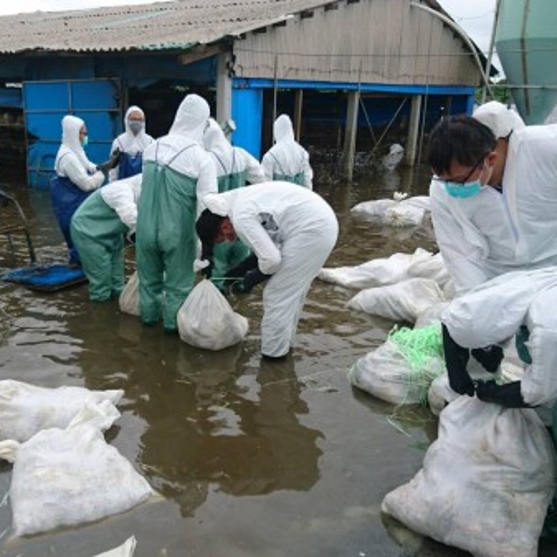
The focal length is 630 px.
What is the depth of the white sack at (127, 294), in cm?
505.1
